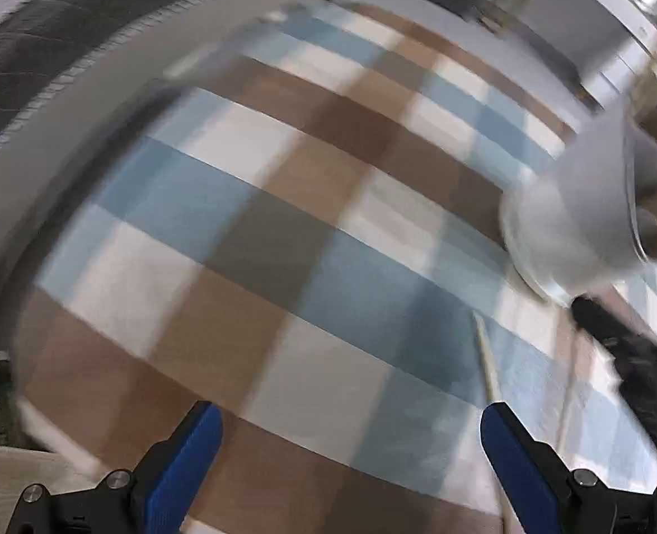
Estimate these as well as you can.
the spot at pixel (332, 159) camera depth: 0.242 m
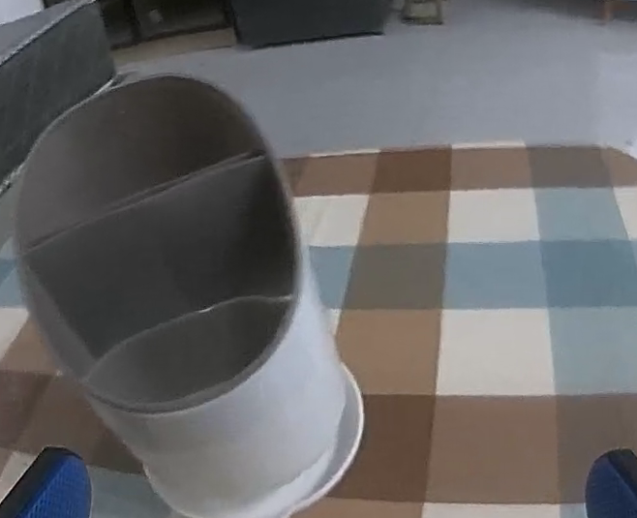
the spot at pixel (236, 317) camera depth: 0.213 m
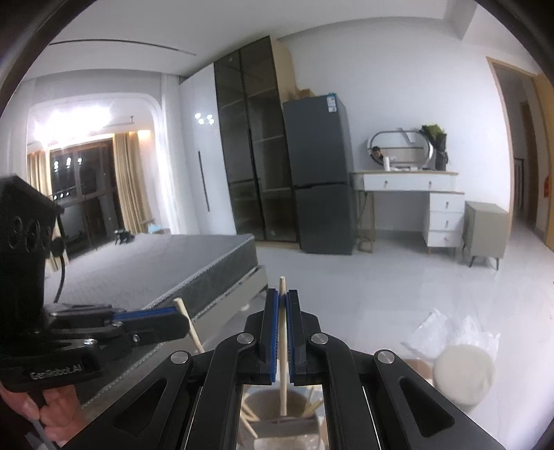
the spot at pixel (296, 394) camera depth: 0.234 m
